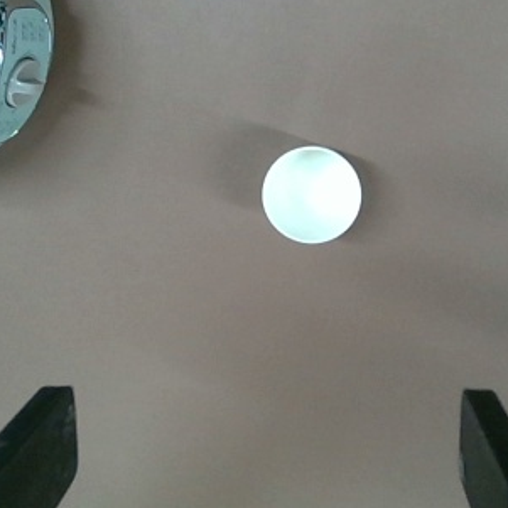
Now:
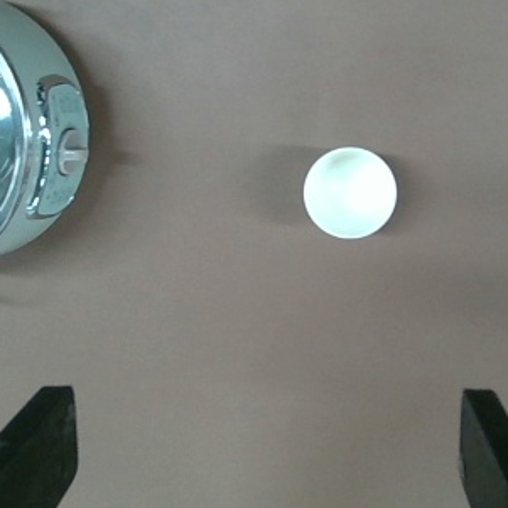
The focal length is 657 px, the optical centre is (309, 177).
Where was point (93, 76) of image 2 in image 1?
[69, 3]
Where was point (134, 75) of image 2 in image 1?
[114, 11]
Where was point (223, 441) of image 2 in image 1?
[129, 407]
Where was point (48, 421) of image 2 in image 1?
on the gripper
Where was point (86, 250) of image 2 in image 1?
[26, 184]
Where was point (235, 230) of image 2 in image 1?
[187, 199]
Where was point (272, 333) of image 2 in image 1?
[202, 312]
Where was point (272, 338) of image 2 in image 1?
[201, 317]
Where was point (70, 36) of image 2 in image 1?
out of view
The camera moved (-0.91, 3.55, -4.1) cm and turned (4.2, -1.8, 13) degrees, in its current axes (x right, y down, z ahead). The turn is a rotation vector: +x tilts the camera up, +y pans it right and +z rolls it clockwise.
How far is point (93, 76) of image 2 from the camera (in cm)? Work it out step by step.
Match in image 1: (69, 3)
Lens distortion: small
Corrected for the turn = (69, 3) rotated by (-4.2, 1.8, -13) degrees = (68, 109)
Parallax in y = 109 - 76 = 33 px
Pixels from centre = 109 - 177 = -68 px
Depth = (focal length * move down - pixels from centre * move ahead) / parallax = (657 * 3.55 - (-68) * (-4.1)) / 33 = (2332.35 - 278.8) / 33 = 2053.55 / 33 = 62.2 cm
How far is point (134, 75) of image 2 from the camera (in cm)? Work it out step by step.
Match in image 1: (114, 11)
Lens distortion: small
Corrected for the turn = (114, 11) rotated by (-4.2, 1.8, -13) degrees = (112, 107)
Parallax in y = 107 - 75 = 32 px
Pixels from centre = 107 - 177 = -70 px
Depth = (focal length * move down - pixels from centre * move ahead) / parallax = (657 * 3.55 - (-70) * (-4.1)) / 32 = (2332.35 - 287) / 32 = 2045.35 / 32 = 63.9 cm
